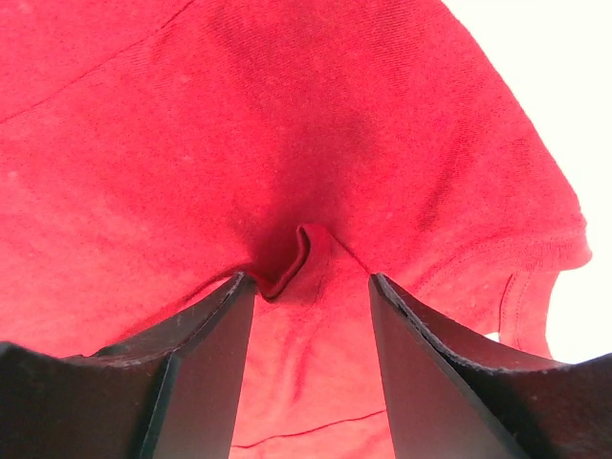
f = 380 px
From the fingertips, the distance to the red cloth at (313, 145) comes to 2 inches.
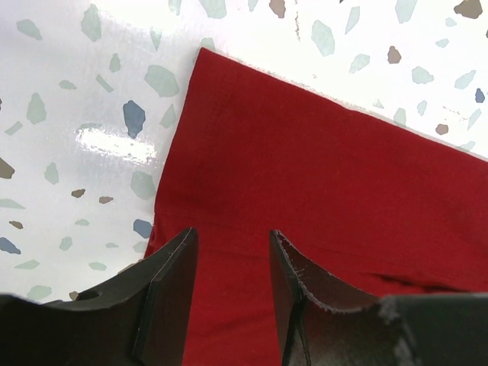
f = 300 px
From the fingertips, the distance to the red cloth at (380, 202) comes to 5 inches.
